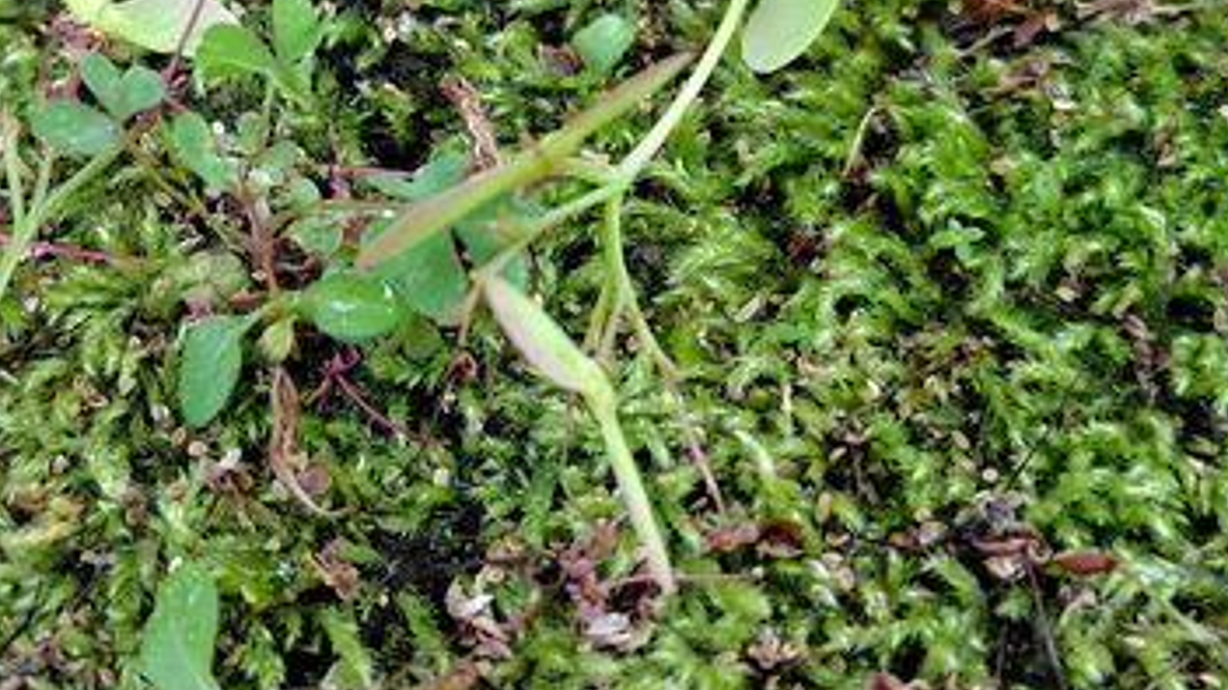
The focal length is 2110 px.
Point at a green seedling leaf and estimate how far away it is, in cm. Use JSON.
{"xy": [516, 169], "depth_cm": 18.3}
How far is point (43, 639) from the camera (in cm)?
19.4
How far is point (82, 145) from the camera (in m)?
0.207
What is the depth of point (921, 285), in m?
0.206
